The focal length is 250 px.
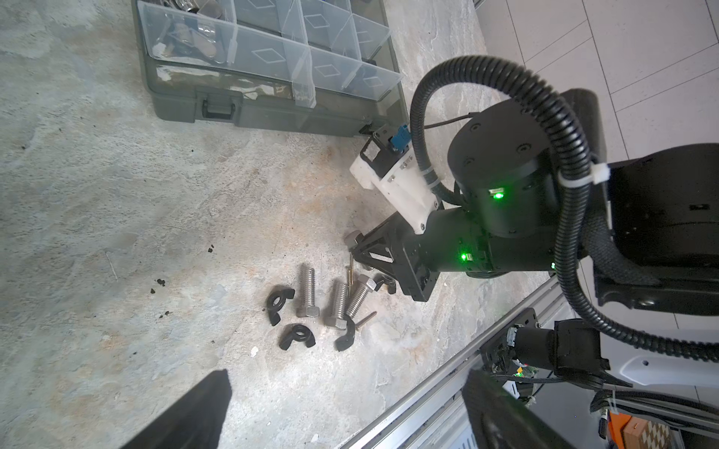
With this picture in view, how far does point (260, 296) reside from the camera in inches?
10.28

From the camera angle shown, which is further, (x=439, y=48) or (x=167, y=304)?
(x=439, y=48)

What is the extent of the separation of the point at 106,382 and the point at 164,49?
0.895ft

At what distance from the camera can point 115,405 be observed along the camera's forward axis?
19.2cm

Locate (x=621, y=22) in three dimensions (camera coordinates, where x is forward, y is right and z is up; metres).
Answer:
(0.511, 0.555, 0.414)

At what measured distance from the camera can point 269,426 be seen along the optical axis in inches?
9.65

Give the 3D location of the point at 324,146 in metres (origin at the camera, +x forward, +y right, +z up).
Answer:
(0.333, -0.030, 0.116)

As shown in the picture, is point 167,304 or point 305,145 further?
point 305,145

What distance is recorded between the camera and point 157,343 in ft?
0.692

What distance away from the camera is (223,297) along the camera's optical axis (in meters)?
0.242

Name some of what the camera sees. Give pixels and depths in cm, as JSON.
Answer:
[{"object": "containers", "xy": [268, 54], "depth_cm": 27.3}]

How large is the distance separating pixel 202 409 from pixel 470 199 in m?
0.174

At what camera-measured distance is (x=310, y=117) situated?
0.283 metres

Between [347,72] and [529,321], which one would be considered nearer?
[347,72]

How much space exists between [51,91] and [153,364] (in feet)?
0.733

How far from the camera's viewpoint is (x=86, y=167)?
205 mm

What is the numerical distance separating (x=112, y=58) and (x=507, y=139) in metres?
0.333

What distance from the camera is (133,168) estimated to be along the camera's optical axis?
0.222m
